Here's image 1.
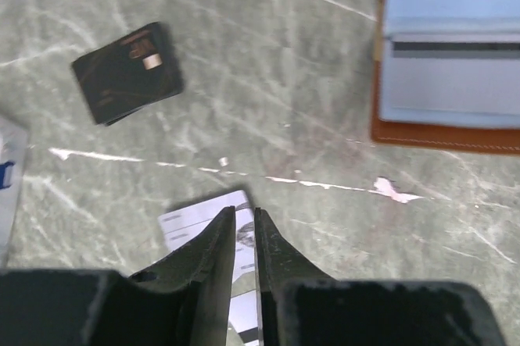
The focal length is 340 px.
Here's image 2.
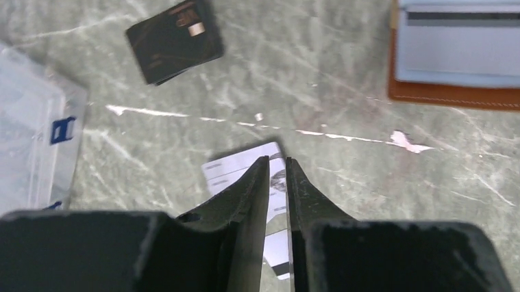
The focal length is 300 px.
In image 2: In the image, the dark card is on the left.
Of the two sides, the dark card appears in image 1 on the left.
